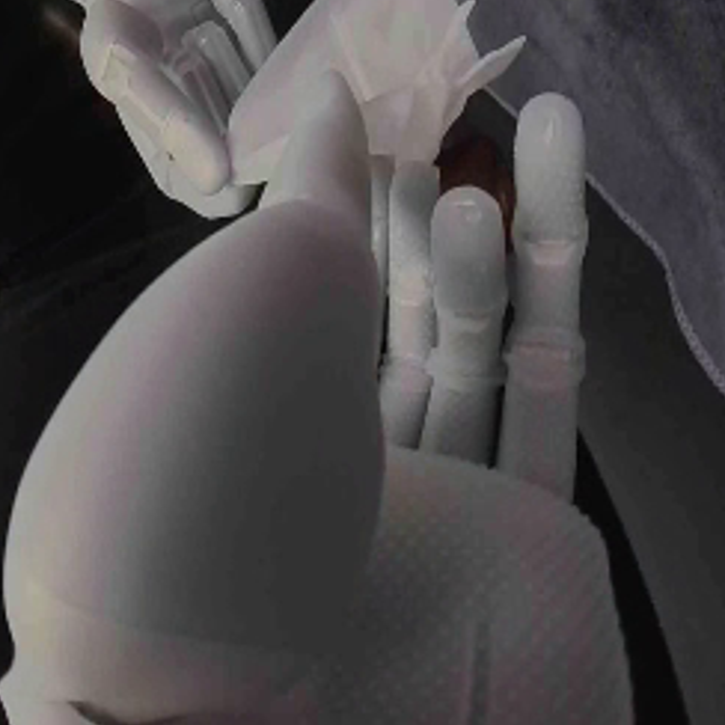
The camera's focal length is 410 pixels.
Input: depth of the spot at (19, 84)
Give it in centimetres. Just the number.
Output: 72.7
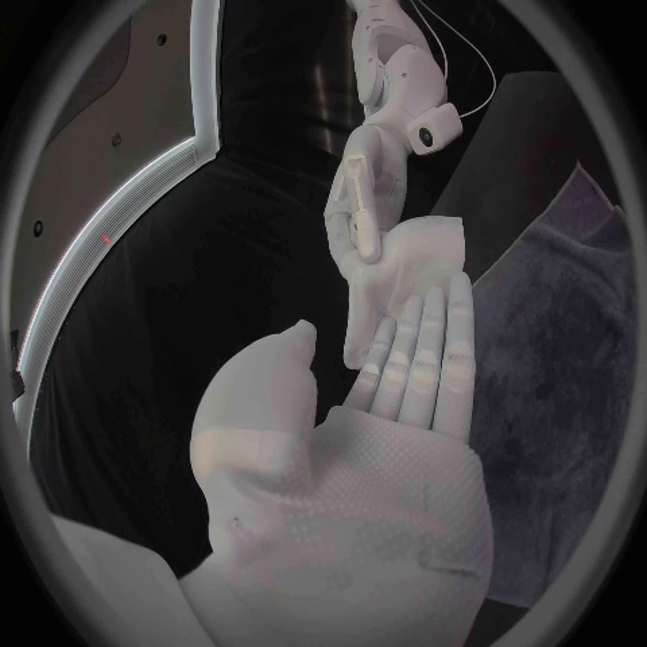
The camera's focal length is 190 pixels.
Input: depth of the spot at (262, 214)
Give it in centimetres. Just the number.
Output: 92.7
